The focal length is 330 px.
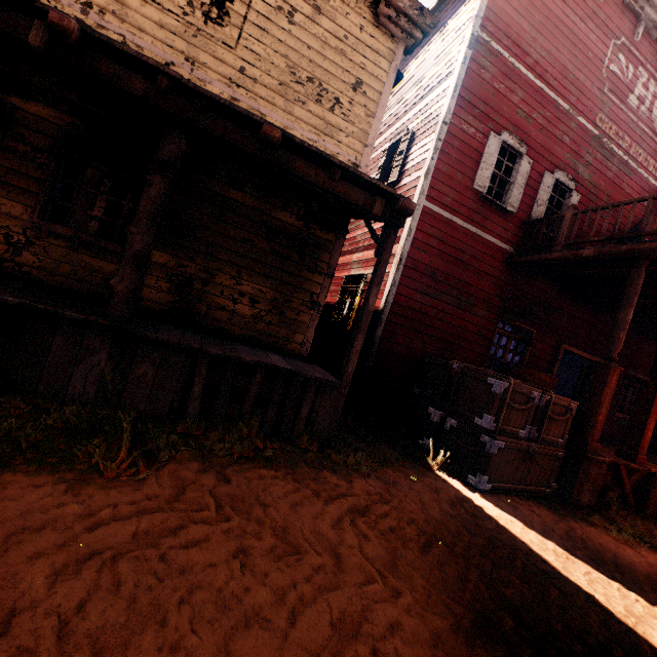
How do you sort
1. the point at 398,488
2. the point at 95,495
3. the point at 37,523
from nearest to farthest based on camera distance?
the point at 37,523
the point at 95,495
the point at 398,488

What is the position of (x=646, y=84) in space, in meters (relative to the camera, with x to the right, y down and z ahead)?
(9.20, -7.06, 9.51)

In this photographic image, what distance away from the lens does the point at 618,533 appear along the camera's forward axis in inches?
199

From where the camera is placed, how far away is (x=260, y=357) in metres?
4.62

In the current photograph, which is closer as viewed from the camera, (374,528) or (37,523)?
(37,523)

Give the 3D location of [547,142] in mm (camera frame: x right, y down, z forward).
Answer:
(5614, -4772, 8414)

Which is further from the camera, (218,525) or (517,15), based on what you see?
(517,15)

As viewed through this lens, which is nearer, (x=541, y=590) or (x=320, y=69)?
(x=541, y=590)

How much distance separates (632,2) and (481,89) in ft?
19.0

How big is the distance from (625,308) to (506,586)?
5613mm

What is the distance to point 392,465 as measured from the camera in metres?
5.04

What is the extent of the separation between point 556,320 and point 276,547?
32.2ft

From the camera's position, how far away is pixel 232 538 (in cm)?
244

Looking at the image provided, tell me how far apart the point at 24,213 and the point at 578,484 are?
395 inches

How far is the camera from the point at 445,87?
7.60 meters

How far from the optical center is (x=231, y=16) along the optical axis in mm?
5508

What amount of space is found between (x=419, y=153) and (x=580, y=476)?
24.5 feet

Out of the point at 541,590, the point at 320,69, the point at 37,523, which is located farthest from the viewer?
the point at 320,69

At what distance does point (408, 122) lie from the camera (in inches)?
351

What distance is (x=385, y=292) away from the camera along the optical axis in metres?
7.36

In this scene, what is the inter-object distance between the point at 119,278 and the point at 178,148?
1.67m

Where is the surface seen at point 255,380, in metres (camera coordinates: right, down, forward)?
(-0.99, 0.70, 4.41)

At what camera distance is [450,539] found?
3.39m
